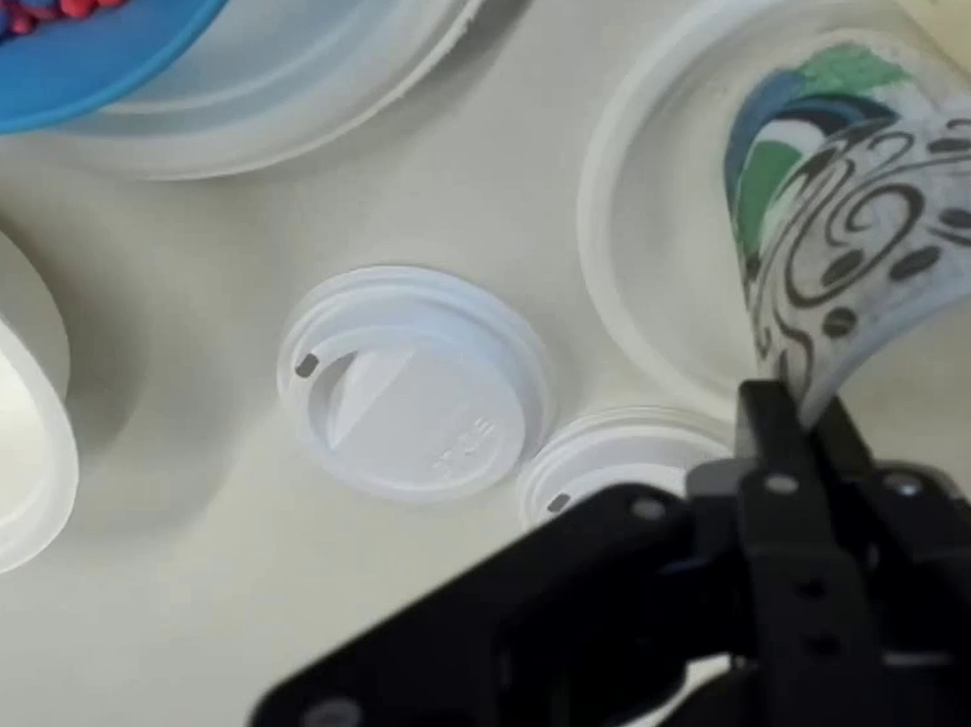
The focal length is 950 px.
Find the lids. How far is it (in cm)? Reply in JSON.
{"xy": [417, 389], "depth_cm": 29.7}
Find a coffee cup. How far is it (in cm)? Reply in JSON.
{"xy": [913, 205], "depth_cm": 15.6}
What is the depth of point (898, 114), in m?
0.18
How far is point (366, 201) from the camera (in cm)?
27.3
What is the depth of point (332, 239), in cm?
28.1
